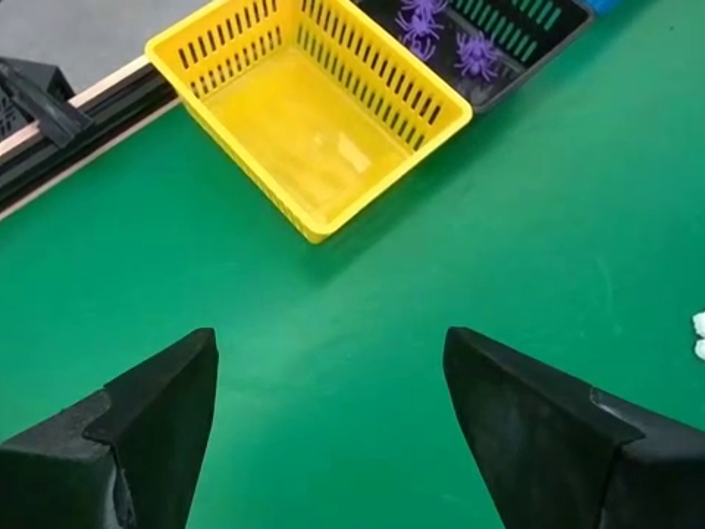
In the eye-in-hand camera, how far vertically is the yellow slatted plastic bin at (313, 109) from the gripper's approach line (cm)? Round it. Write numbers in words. up: five centimetres
